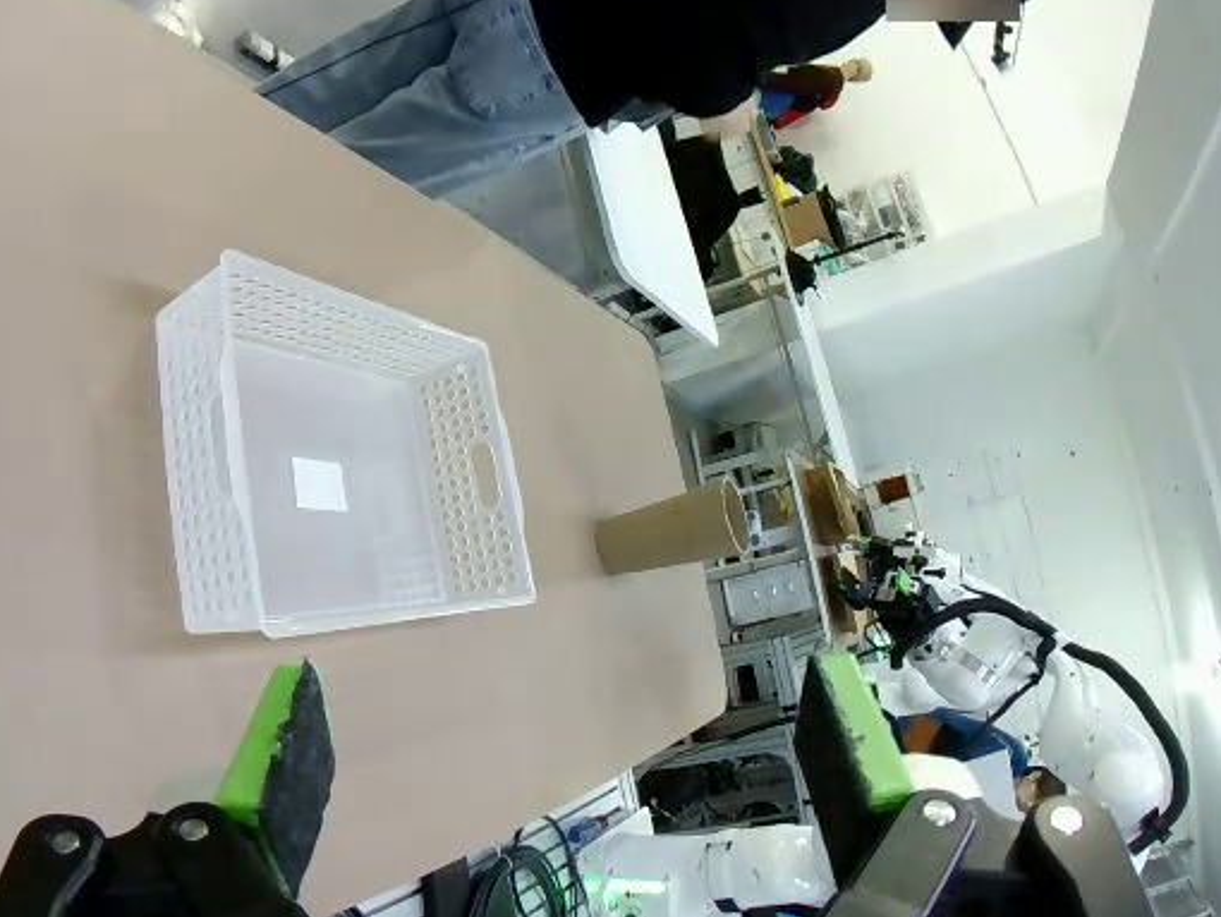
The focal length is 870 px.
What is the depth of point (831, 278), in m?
4.586
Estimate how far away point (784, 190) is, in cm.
451.5
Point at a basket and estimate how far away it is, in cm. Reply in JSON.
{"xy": [343, 448], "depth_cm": 61.7}
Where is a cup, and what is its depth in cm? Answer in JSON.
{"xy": [671, 530], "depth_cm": 93.8}
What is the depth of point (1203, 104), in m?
2.692
